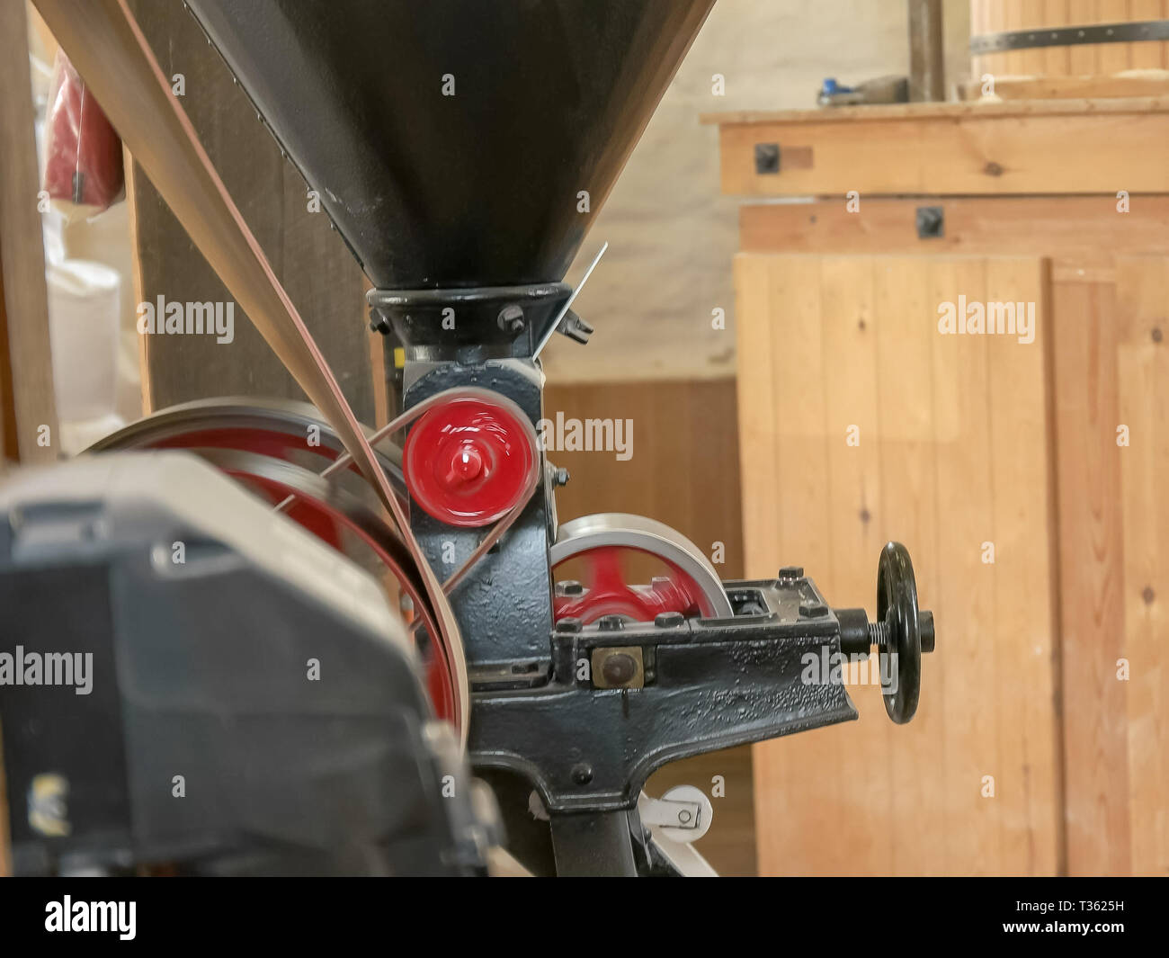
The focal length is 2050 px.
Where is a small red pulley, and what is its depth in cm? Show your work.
Pixel: (470, 460)
Endpoints: (410, 494), (530, 425)
Size in pixels = √((530 - 410)² + (494 - 425)²) = 138 px
Physical size ≈ 13.2 cm
Depth = focal length × physical size / size in pixels = 2050 × 13.2 / 138 = 196.1 cm
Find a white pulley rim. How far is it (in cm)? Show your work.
Pixel: (646, 543)
Endpoints: (566, 522), (720, 580)
Size in pixels = √((720 - 566)² + (580 - 522)²) = 165 px
Physical size ≈ 16.5 cm
Depth = focal length × physical size / size in pixels = 2050 × 16.5 / 165 = 205.0 cm
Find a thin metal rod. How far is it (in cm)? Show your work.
Pixel: (571, 299)
Endpoints: (533, 358), (608, 241)
Size in pixels = √((608 - 533)² + (358 - 241)²) = 139 px
Physical size ≈ 14.0 cm
Depth = focal length × physical size / size in pixels = 2050 × 14.0 / 139 = 206.5 cm
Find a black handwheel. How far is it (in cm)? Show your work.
Pixel: (901, 631)
Endpoints: (895, 543), (906, 720)
Size in pixels = √((906 - 895)² + (720 - 543)²) = 177 px
Physical size ≈ 17.7 cm
Depth = focal length × physical size / size in pixels = 2050 × 17.7 / 177 = 205.0 cm
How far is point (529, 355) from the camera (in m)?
2.016
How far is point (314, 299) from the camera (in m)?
2.790
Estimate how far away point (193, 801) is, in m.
1.242
